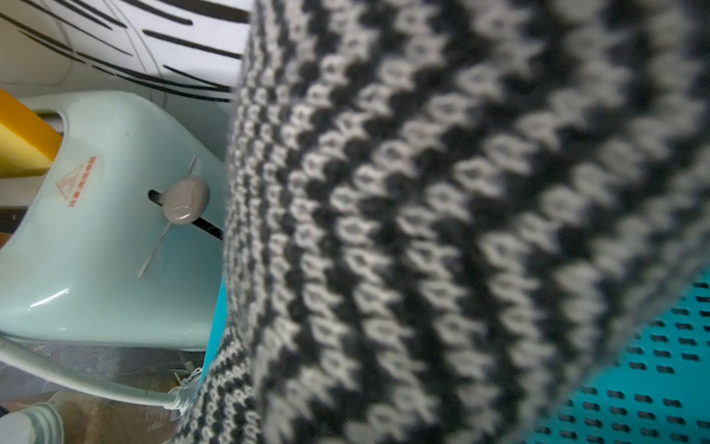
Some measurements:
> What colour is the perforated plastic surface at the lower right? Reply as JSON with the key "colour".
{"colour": "turquoise"}
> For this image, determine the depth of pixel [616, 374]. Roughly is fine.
about 199 millimetres
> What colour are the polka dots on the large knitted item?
It has zigzag stripes, not polka dots.
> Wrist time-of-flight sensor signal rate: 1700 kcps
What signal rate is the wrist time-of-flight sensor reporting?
The wrist time-of-flight sensor reports a signal rate of 1700 kcps.
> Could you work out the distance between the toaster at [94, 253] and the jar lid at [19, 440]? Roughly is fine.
about 114 millimetres
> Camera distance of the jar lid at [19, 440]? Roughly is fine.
about 145 millimetres
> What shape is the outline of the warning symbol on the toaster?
A triangle.
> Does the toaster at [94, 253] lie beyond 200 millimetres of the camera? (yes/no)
no
